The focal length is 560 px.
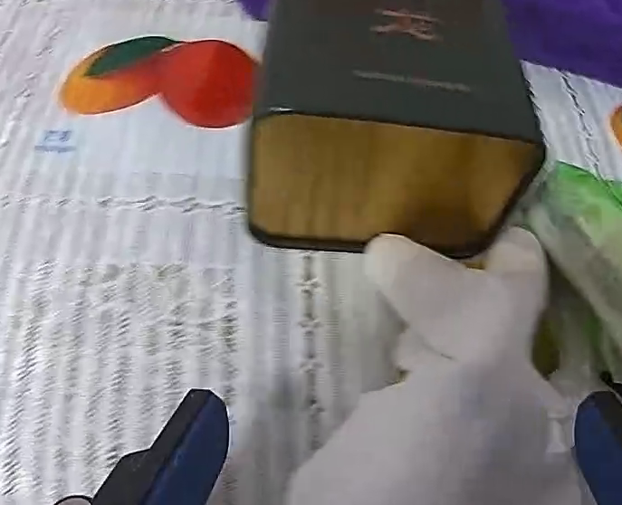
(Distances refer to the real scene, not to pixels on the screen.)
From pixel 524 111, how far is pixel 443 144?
26 mm

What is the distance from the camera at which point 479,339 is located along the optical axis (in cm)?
12.8

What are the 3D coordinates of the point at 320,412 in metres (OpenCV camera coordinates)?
(0.002, 0.045, 0.153)

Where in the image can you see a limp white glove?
[457, 439]

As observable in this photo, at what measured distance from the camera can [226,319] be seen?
16.5 cm

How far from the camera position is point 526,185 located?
0.493 ft

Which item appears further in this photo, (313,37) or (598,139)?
(598,139)

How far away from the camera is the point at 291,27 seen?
14.4 centimetres

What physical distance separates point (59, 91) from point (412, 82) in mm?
150

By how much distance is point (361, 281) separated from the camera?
176 millimetres

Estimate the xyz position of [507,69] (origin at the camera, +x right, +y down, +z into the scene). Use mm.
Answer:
(54, -52, 145)

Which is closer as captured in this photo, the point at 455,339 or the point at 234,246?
the point at 455,339

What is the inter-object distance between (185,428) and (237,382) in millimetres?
54

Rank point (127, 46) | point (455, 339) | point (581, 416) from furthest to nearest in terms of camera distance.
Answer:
point (127, 46)
point (455, 339)
point (581, 416)

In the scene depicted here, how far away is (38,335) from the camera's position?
15.6 centimetres

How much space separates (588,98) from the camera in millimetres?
237

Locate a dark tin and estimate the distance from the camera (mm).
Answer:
(394, 77), 136 mm

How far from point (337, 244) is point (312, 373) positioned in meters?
0.043

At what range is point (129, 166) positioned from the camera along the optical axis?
0.191m
